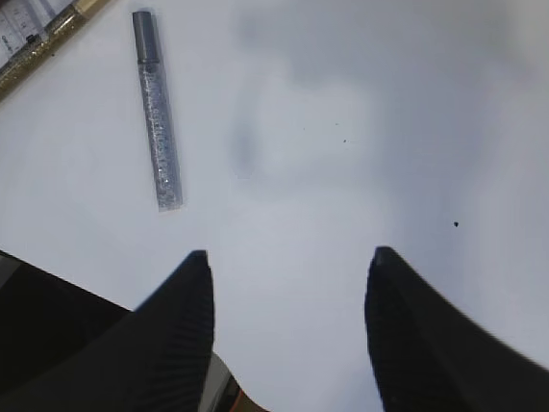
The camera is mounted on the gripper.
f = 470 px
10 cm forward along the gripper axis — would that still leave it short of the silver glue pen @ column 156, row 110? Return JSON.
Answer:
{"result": true}
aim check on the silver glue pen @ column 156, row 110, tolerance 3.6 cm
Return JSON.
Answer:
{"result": false}
